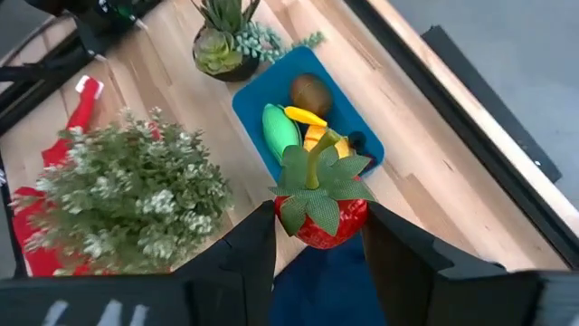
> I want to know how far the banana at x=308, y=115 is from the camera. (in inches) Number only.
15.0
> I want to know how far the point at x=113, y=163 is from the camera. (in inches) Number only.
10.1
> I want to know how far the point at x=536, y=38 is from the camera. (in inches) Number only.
44.3
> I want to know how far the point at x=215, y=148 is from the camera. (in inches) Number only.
18.3
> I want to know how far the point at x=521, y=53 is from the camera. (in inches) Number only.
44.6
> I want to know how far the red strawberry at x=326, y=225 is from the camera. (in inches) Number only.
3.5
